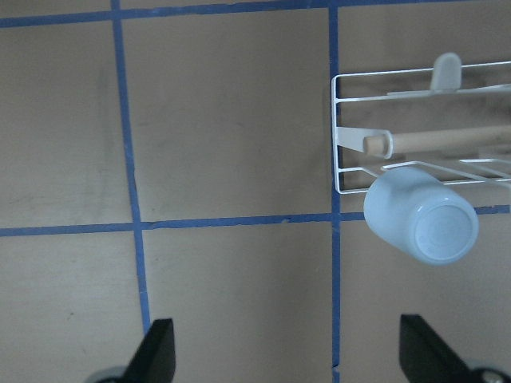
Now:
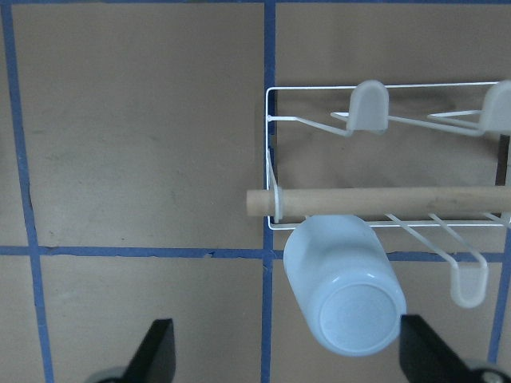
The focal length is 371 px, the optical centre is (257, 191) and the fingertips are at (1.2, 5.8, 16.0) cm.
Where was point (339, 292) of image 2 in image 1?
[428, 213]
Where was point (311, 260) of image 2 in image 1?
[399, 197]
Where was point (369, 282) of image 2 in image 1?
[450, 203]
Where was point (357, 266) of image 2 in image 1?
[438, 193]
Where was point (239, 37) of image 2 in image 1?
[308, 37]
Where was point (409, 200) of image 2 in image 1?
[483, 135]
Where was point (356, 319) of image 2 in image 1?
[442, 233]
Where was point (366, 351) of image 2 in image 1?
[451, 258]
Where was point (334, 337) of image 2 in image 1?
[426, 248]
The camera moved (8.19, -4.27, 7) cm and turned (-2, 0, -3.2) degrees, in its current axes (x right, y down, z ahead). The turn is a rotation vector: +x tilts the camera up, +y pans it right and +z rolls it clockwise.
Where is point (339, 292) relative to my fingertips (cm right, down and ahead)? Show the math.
In image 1: (428, 213)
Lens distortion: small
With the camera's turn undone = (428, 213) rotated by (2, 0, 3.2) degrees = (427, 210)
Disparity in x = 427 - 339 = 88 px
Pixels from centre = 427 - 257 = 170 px
Depth = (focal length · move right - pixels from centre · move ahead) / disparity = (371 · 8.19 - 170 · 7) / 88 = (3038.49 - 1190) / 88 = 1848.49 / 88 = 21.0 cm
Right of the camera = (x - centre x) · depth / focal length = (339 - 257) · 21.0 / 371 = 4.6 cm
Down from the camera = (y - centre y) · depth / focal length = (292 - 191) · 21.0 / 371 = 5.7 cm
From the fingertips = (right, down, depth) - fingertips = (4.6, 5.7, 21.0) - (1.2, 5.8, 16.0) = (3.4, -0.1, 5.0) cm
Would closing now pinch that exact spot? no
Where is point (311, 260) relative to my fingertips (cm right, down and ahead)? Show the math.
In image 1: (399, 197)
Lens distortion: small
With the camera's turn undone = (399, 197) rotated by (2, 0, 3.2) degrees = (399, 192)
Disparity in x = 399 - 311 = 88 px
Pixels from centre = 399 - 257 = 142 px
Depth = (focal length · move right - pixels from centre · move ahead) / disparity = (371 · 8.19 - 142 · 7) / 88 = (3038.49 - 994) / 88 = 2044.49 / 88 = 23.2 cm
Right of the camera = (x - centre x) · depth / focal length = (311 - 257) · 23.2 / 371 = 3.4 cm
Down from the camera = (y - centre y) · depth / focal length = (260 - 191) · 23.2 / 371 = 4.3 cm
From the fingertips = (right, down, depth) - fingertips = (3.4, 4.3, 23.2) - (1.2, 5.8, 16.0) = (2.2, -1.5, 7.2) cm
Would closing now pinch that exact spot? no
